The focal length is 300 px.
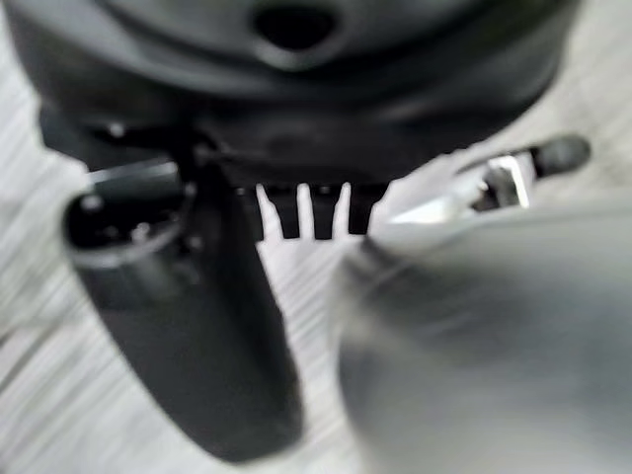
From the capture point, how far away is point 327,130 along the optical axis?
5.7 centimetres

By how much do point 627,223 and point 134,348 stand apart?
0.14 meters

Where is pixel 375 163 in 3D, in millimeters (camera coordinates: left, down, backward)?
(-15, -21, -73)

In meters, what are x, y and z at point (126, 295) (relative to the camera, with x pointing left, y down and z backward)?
(0.035, 0.009, -0.056)

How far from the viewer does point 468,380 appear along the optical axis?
0.08 m

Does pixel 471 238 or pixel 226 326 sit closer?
pixel 226 326

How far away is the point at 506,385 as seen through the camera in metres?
0.08

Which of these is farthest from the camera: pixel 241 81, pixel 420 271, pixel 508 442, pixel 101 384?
pixel 101 384

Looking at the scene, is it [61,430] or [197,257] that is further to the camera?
[61,430]

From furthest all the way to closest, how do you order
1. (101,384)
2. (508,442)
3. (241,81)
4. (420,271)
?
(101,384) > (420,271) > (508,442) > (241,81)

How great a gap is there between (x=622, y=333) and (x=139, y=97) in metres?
0.12

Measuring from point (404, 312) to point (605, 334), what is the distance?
0.167 feet

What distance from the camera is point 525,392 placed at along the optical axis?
0.251ft

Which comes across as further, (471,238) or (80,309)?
(80,309)

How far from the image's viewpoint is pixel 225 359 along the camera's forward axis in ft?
0.22

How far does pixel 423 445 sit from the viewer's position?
0.09 meters

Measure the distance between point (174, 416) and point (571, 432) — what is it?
94 millimetres

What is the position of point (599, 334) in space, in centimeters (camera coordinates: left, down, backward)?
(-7.1, 2.2, -7.4)

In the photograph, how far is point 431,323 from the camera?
97 mm

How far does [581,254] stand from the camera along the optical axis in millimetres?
90

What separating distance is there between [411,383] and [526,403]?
29 mm

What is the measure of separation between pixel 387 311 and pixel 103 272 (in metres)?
0.09

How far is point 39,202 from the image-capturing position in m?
0.69
